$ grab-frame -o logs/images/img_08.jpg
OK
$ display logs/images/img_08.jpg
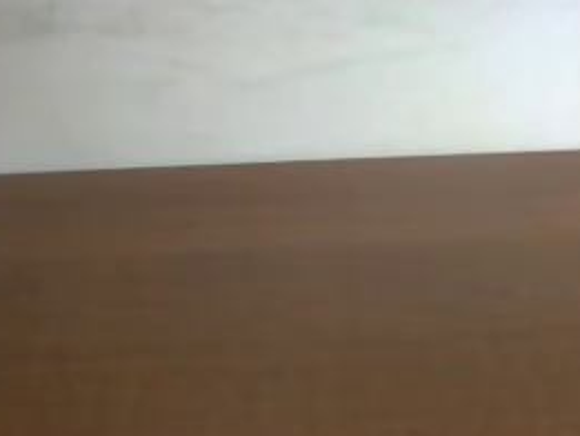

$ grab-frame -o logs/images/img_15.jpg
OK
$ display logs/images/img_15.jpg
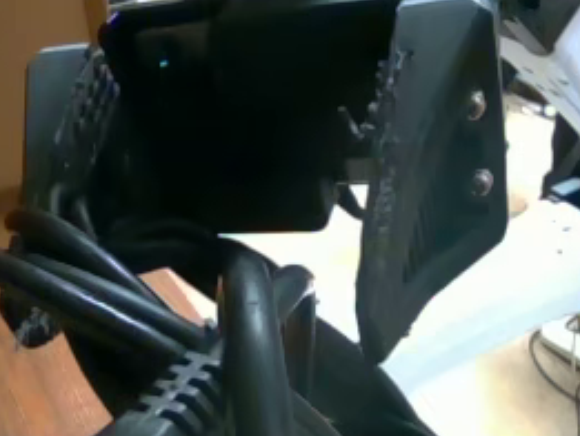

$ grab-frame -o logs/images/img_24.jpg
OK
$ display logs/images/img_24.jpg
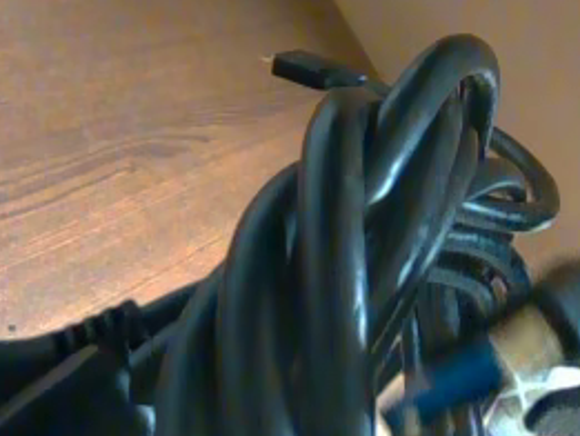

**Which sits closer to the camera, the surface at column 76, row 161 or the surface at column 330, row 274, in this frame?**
the surface at column 330, row 274

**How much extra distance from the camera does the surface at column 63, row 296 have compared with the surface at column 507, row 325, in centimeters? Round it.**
29 cm

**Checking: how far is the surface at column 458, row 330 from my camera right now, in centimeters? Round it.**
14 cm

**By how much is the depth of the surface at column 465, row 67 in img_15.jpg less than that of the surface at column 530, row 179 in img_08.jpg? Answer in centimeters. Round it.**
43 cm

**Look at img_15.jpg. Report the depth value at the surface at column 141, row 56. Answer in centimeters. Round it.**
20 cm

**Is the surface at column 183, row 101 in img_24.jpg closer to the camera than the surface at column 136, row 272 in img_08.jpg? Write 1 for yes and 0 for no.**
0

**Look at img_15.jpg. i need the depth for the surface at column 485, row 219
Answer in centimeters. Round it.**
18 cm

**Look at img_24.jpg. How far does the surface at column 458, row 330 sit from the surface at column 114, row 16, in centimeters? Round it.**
50 cm

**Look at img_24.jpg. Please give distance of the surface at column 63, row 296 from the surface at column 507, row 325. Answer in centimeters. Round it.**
34 cm

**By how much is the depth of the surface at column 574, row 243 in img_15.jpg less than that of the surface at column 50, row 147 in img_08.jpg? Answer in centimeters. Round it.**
20 cm

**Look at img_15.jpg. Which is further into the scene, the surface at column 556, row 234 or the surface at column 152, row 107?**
the surface at column 556, row 234

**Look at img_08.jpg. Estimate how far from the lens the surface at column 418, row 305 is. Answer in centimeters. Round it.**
43 cm

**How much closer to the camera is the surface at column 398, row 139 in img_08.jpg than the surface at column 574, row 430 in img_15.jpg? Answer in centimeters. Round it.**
99 cm

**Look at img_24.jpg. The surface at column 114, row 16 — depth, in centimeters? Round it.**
58 cm

